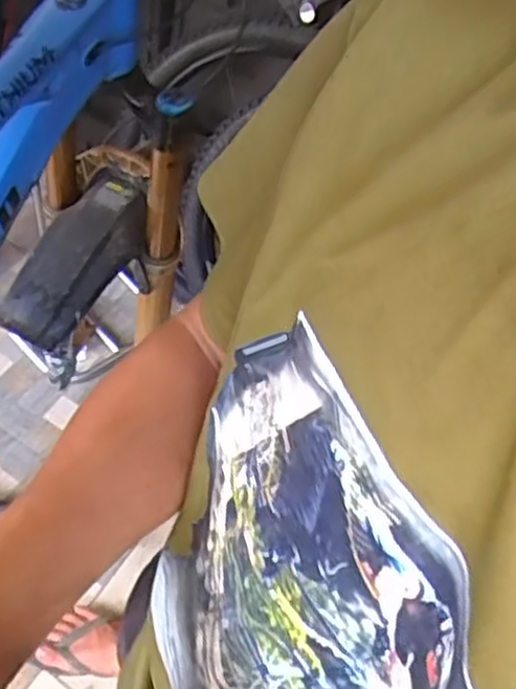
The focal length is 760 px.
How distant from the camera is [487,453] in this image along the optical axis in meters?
0.216

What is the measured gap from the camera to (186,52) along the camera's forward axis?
4.762 ft

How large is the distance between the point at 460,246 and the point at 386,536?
97 millimetres

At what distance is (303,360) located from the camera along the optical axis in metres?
0.283

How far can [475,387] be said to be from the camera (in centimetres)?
22.1

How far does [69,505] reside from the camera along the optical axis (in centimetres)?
35.9

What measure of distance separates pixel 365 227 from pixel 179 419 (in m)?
0.176

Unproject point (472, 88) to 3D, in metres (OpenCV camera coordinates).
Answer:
(0.069, -0.082, 0.243)

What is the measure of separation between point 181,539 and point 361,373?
0.649ft

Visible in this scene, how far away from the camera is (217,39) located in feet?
4.753

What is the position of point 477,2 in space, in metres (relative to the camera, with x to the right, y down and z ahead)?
(0.071, -0.111, 0.243)

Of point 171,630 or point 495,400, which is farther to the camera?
point 171,630

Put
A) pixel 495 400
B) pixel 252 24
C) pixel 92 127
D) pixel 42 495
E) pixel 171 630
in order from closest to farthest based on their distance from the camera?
pixel 495 400, pixel 42 495, pixel 171 630, pixel 92 127, pixel 252 24

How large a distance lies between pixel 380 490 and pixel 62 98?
1.672ft

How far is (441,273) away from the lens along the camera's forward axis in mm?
236

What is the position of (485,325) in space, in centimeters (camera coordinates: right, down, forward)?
(6.5, -0.6, 22.1)

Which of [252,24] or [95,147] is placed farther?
[252,24]

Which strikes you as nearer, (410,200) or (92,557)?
(410,200)

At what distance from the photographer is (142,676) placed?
52.7 cm

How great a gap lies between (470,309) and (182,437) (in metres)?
0.210

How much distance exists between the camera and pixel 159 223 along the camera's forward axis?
2.877 ft

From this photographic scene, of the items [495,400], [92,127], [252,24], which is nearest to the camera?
[495,400]

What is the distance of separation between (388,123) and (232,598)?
0.700 feet
